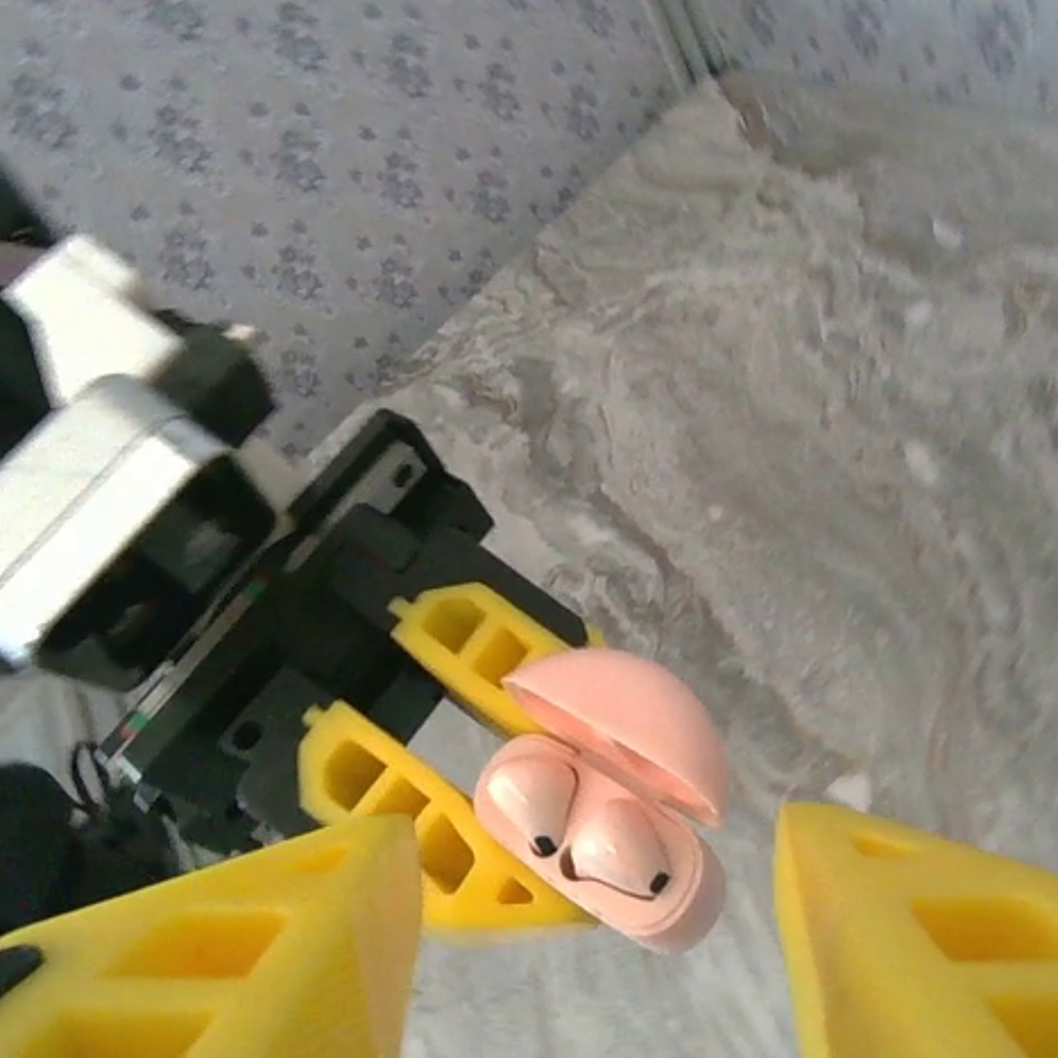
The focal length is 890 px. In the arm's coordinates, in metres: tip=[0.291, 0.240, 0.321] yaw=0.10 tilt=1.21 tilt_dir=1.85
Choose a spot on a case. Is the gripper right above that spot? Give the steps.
Case: pixel (642, 889)
Spot straight below the gripper: below the picture
Error right in the picture ≈ -0.016 m
Error up in the picture ≈ 0.014 m
Picture right, in the arm's axes = (cos(yaw), sin(yaw)) = (cos(0.10), sin(0.10)) = (0.995, 0.100)
Picture up, in the arm's axes = (-sin(yaw), cos(yaw)) = (-0.100, 0.995)
Move = error right × picture right + error up × picture up = -0.016 × (0.995, 0.100) + 0.014 × (-0.100, 0.995) = (-0.017, 0.012) m
Target = tip + move = (0.291, 0.240) + (-0.017, 0.012) = (0.274, 0.252) m
Length of the move = √((-0.017)² + 0.012²) = 0.021 m
Lined up (within 0.02 m)? 0.021 ≥ 0.02, so no
